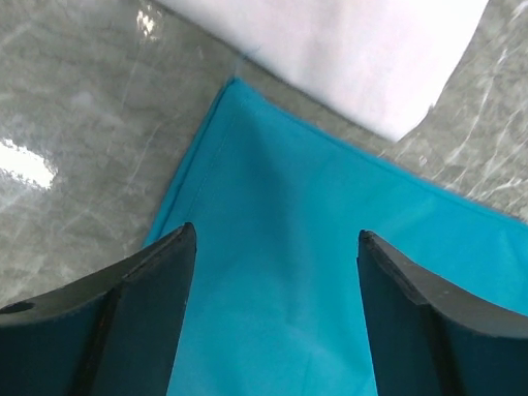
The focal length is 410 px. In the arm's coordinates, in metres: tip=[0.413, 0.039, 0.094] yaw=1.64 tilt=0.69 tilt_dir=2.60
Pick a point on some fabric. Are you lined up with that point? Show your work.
Fabric: at (363, 22)
Going straight down, the gripper lands at: (218, 177)
Gap right in the picture ≈ 0.070 m
Gap up in the picture ≈ 0.078 m
Picture right, in the arm's axes = (cos(yaw), sin(yaw)) = (cos(1.64), sin(1.64)) = (-0.069, 0.998)
Picture up, in the arm's axes = (-sin(yaw), cos(yaw)) = (-0.998, -0.069)
Move = gap right × picture right + gap up × picture up = 0.070 × (-0.069, 0.998) + 0.078 × (-0.998, -0.069) = (-0.083, 0.064) m
Target = tip + move = (0.413, 0.039) + (-0.083, 0.064) = (0.330, 0.103) m
Length of the move = √((-0.083)² + 0.064²) = 0.105 m
Lined up (within 0.02 m)? 0.105 ≥ 0.02, so no
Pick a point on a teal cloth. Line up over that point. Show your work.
Teal cloth: at (278, 196)
Going straight down, the gripper lands at: (218, 177)
Gap right in the picture ≈ 0.035 m
Gap up in the picture ≈ -0.016 m
Picture right, in the arm's axes = (cos(yaw), sin(yaw)) = (cos(1.64), sin(1.64)) = (-0.069, 0.998)
Picture up, in the arm's axes = (-sin(yaw), cos(yaw)) = (-0.998, -0.069)
Move = gap right × picture right + gap up × picture up = 0.035 × (-0.069, 0.998) + (-0.016) × (-0.998, -0.069) = (0.014, 0.036) m
Target = tip + move = (0.413, 0.039) + (0.014, 0.036) = (0.427, 0.075) m
Length of the move = √(0.014² + 0.036²) = 0.039 m
Lined up before moving (within 0.02 m)? 0.039 ≥ 0.02, so no
